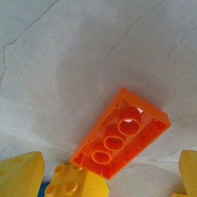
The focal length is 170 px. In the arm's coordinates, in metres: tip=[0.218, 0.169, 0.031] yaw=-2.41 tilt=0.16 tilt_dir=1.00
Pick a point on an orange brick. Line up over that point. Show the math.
Orange brick: at (120, 134)
Where the gripper would land: (113, 147)
Offset right in the image ≈ 0.004 m
Offset up in the image ≈ 0.009 m
Image right, in the arm's axes = (cos(yaw), sin(yaw)) = (cos(-2.41), sin(-2.41)) = (-0.744, -0.668)
Image up, in the arm's axes = (-sin(yaw), cos(yaw)) = (0.668, -0.744)
Move = offset right × image right + offset up × image up = 0.004 × (-0.744, -0.668) + 0.009 × (0.668, -0.744) = (0.003, -0.009) m
Target = tip + move = (0.218, 0.169) + (0.003, -0.009) = (0.221, 0.160) m
Distance to move = √(0.003² + (-0.009)²) = 0.009 m
Lined up to begin with (within 0.02 m)? 0.009 < 0.02, so yes
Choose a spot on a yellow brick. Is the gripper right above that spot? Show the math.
Yellow brick: at (74, 186)
Where the gripper would land: (113, 147)
Offset right in the image ≈ -0.024 m
Offset up in the image ≈ -0.027 m
Image right, in the arm's axes = (cos(yaw), sin(yaw)) = (cos(-2.41), sin(-2.41)) = (-0.744, -0.668)
Image up, in the arm's axes = (-sin(yaw), cos(yaw)) = (0.668, -0.744)
Move = offset right × image right + offset up × image up = -0.024 × (-0.744, -0.668) + (-0.027) × (0.668, -0.744) = (0.000, 0.036) m
Target = tip + move = (0.218, 0.169) + (0.000, 0.036) = (0.218, 0.205) m
Distance to move = √(0.000² + 0.036²) = 0.036 m
Lined up (within 0.02 m)? 0.036 ≥ 0.02, so no
